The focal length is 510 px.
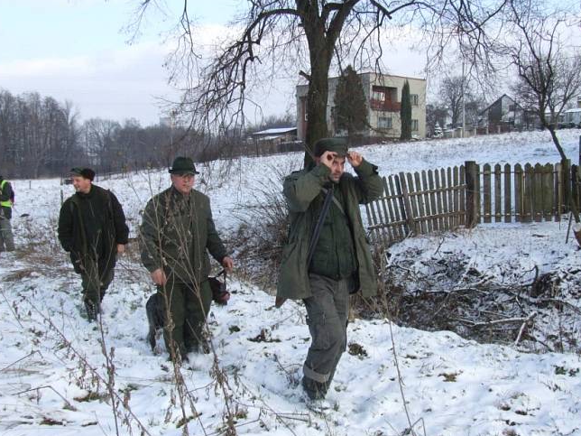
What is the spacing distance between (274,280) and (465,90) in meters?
6.49

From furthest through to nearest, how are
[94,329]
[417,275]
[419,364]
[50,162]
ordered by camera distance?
[50,162]
[417,275]
[94,329]
[419,364]

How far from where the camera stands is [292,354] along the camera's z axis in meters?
4.61

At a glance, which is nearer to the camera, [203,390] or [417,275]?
[203,390]

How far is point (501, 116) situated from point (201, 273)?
49.9 meters

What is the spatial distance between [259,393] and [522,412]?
180 cm

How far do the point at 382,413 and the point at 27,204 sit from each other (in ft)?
79.9

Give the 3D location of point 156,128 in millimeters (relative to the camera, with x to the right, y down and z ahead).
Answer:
(-2005, -1336, 7773)

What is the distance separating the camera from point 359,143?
31.7 meters

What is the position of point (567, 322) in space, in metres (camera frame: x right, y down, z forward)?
(3.71, 1.40, 6.72)

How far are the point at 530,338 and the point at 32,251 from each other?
28.7 ft

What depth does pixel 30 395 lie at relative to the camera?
3.26 m

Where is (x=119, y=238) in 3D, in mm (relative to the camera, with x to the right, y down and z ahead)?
(-1918, 235, 5795)

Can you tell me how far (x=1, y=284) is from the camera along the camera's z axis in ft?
24.0

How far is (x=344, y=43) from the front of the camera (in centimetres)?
1226

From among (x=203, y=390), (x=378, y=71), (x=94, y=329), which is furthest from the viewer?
(x=378, y=71)

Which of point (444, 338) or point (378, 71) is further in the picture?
point (378, 71)

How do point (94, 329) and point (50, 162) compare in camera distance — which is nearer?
point (94, 329)

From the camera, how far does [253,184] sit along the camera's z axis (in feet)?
56.3

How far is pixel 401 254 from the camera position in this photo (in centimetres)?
978

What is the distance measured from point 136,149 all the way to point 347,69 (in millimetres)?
7815

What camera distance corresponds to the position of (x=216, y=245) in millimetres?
4625

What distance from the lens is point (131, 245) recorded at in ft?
32.0
